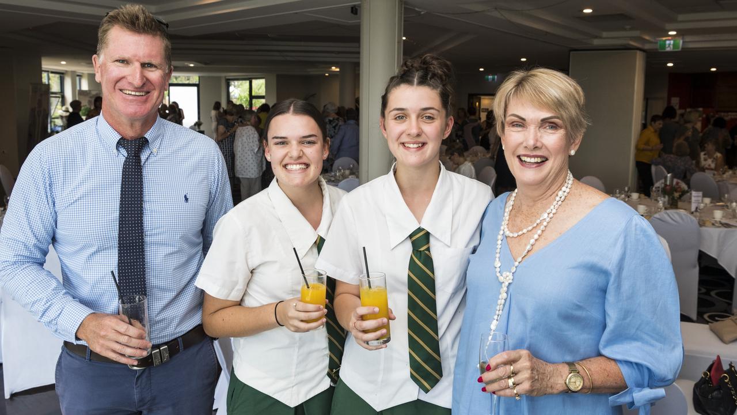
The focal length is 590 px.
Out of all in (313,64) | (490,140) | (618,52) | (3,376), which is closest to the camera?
(3,376)

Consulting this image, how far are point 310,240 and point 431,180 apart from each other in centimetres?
42

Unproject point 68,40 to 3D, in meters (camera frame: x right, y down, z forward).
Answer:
(-6.72, -3.73, 13.15)

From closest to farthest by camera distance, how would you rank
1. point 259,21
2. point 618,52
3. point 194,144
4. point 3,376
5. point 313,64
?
1. point 194,144
2. point 3,376
3. point 259,21
4. point 618,52
5. point 313,64

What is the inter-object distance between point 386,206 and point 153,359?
2.71 ft

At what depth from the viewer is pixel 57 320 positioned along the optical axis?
1.63 m

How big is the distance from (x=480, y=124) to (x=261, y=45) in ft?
20.6

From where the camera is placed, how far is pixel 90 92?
691 inches

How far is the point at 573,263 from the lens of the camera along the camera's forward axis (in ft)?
4.70

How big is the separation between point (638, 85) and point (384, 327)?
37.6ft

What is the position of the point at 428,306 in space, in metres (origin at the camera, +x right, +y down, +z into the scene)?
(0.17, 0.28, 1.63)

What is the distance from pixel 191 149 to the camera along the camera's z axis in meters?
1.92

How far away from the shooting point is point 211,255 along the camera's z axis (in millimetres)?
1760

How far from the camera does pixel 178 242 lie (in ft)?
5.98

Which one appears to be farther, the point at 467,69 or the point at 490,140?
the point at 467,69

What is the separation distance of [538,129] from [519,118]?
0.06 meters

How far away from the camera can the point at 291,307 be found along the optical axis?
1.61m

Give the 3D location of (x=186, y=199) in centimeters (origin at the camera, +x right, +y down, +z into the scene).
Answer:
(-57, -2, 185)

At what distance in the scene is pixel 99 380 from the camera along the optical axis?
5.61 feet

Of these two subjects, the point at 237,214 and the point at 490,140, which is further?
the point at 490,140

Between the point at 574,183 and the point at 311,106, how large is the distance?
0.84 meters

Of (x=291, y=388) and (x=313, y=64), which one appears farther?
(x=313, y=64)

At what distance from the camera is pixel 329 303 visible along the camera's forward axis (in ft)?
6.03
